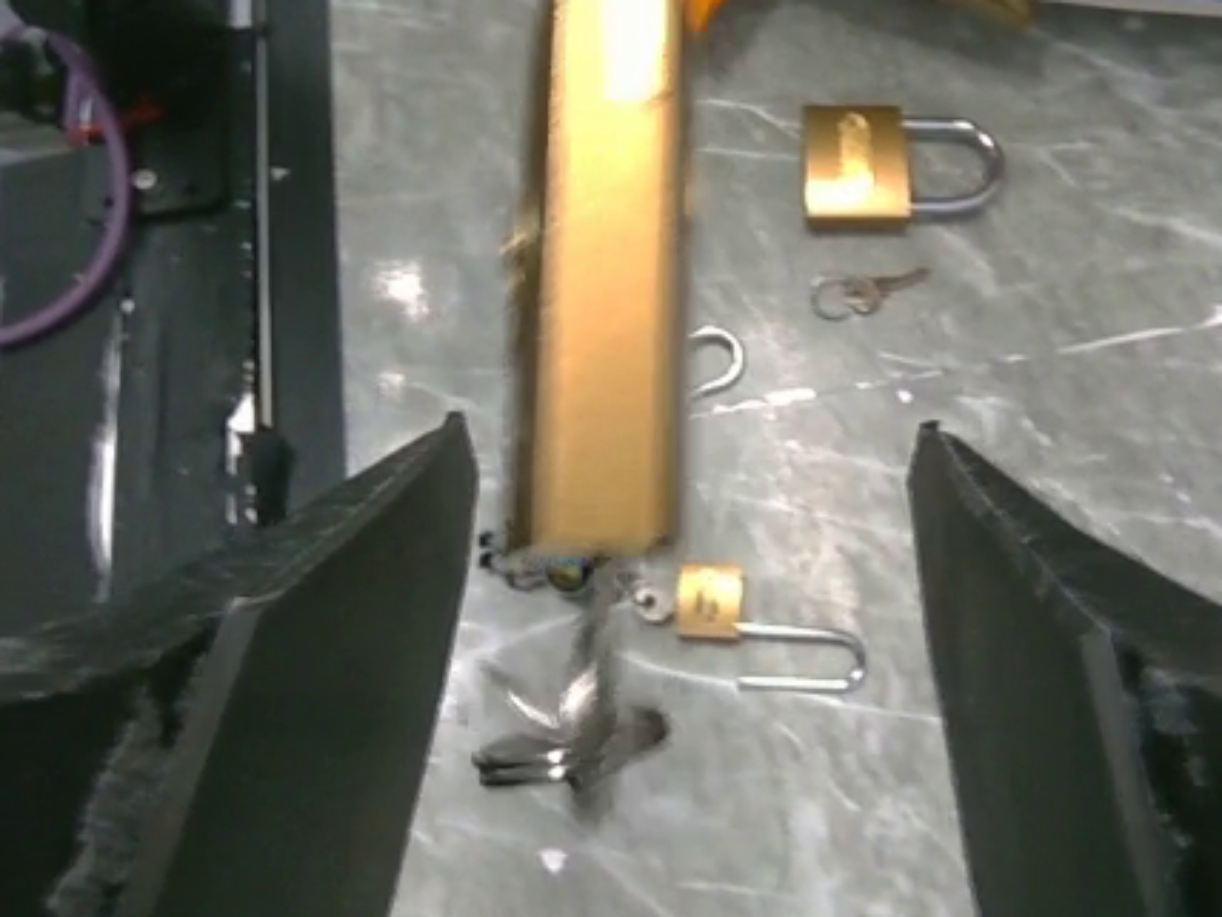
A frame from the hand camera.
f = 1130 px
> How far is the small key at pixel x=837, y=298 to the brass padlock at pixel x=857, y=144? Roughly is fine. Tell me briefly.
Close to 0.08 m.
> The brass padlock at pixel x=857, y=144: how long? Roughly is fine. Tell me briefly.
0.10 m.
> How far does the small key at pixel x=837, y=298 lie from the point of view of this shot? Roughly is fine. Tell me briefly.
0.54 m or so.
